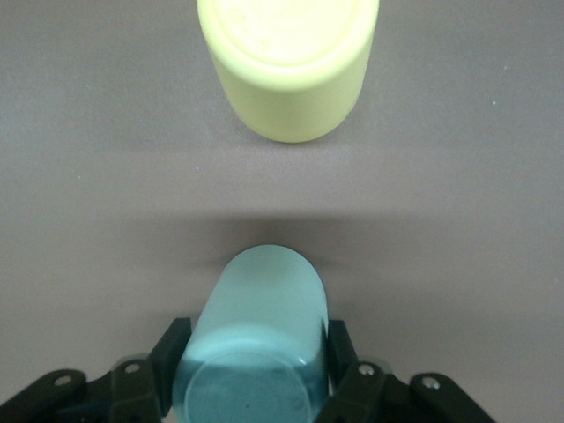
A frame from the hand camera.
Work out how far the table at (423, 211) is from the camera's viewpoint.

19 cm.

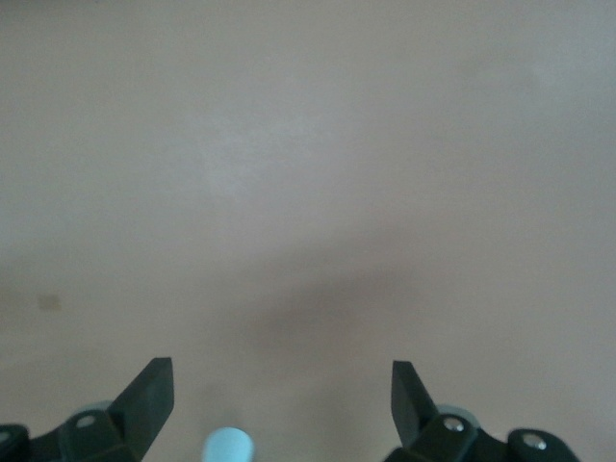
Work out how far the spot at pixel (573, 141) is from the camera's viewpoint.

60 cm.

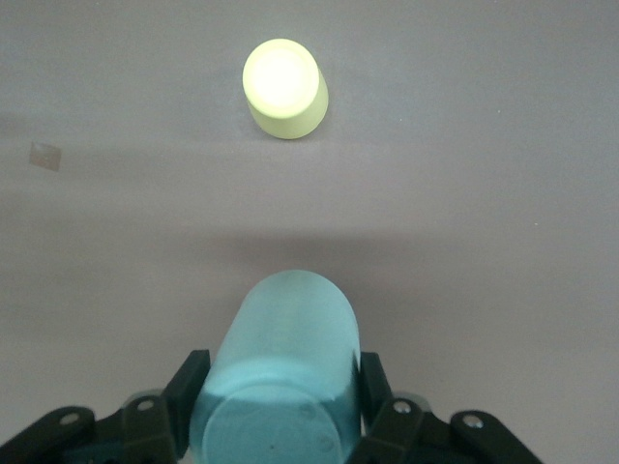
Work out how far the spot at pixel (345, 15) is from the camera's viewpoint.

34 cm.

